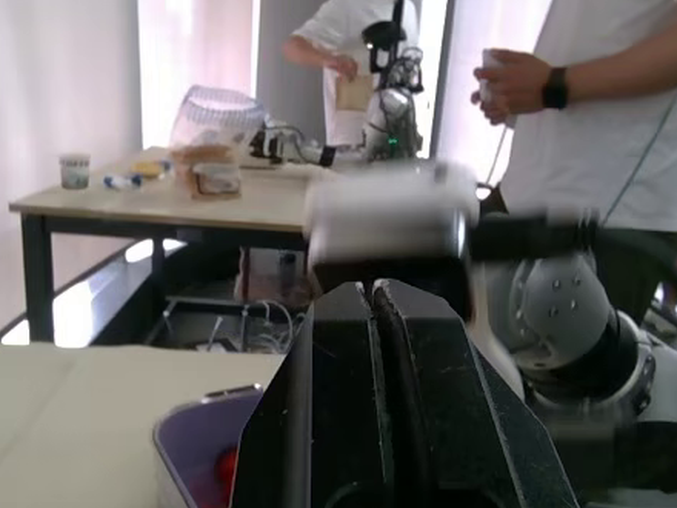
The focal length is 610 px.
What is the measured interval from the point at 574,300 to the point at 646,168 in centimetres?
80.2

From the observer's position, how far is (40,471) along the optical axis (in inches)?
17.83

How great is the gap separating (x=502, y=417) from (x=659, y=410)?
293 mm

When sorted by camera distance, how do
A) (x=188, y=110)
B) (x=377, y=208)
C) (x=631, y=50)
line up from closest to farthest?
(x=377, y=208)
(x=631, y=50)
(x=188, y=110)

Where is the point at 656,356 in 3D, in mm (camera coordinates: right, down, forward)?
(165, 53, 319)

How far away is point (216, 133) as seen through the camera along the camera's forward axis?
1336 mm

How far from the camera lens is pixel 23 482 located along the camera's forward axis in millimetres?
440

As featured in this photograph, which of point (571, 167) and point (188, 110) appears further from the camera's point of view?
point (188, 110)

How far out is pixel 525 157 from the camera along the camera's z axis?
3.519 ft

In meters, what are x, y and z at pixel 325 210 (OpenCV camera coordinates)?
(-0.003, -0.011, 0.158)

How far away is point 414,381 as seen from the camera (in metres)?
0.067

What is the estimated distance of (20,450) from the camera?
477 millimetres

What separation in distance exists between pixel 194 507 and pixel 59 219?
1099mm

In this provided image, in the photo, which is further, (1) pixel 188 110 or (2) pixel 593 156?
(1) pixel 188 110

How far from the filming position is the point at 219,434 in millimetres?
432

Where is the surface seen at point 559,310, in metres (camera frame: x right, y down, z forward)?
(0.105, 0.027, 0.291)

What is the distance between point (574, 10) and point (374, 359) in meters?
1.097

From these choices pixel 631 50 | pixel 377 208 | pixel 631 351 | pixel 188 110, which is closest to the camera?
pixel 377 208

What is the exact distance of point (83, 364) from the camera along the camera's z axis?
2.064 ft

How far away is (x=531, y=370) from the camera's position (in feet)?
1.021

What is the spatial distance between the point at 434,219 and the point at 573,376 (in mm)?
194

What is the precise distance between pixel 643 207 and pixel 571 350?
2.630 ft
